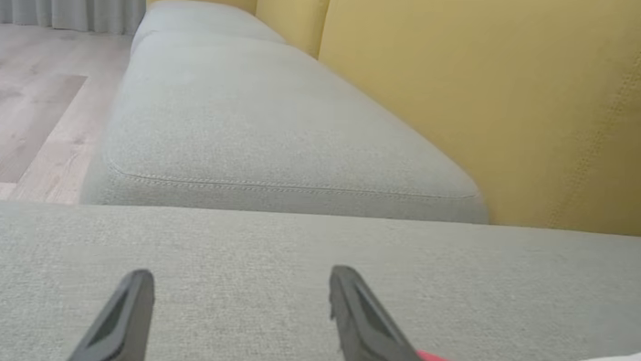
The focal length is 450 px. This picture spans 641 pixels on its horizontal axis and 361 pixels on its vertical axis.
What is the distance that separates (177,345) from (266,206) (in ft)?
1.103

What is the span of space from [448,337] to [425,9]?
86.0 cm

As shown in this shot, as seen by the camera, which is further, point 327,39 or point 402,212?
point 327,39

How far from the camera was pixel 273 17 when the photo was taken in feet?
7.262

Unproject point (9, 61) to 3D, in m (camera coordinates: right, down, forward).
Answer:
(-1.577, -0.626, 2.121)

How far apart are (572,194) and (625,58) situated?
170mm

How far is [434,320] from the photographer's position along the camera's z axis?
0.947 feet

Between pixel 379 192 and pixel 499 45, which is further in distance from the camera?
pixel 499 45

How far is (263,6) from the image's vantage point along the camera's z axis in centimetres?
246.2

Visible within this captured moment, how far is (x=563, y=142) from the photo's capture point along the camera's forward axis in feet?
2.142

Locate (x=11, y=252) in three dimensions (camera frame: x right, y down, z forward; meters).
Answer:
(-0.208, 0.047, 0.268)

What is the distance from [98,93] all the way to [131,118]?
1.495 m

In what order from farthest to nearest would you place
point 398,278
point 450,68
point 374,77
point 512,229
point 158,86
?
point 374,77
point 450,68
point 158,86
point 512,229
point 398,278

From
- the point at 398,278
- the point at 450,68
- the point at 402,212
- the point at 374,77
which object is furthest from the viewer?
the point at 374,77

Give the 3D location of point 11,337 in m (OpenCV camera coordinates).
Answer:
(-0.159, 0.080, 0.199)

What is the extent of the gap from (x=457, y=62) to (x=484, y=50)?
66mm

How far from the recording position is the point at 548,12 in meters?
0.711

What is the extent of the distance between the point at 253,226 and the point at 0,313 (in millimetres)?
203

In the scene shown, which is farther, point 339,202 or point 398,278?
point 339,202

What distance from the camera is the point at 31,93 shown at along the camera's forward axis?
68.37 inches

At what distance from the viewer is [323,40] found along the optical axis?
1552 mm

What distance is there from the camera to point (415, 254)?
1.229 feet

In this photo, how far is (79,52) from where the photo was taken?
2.584 metres
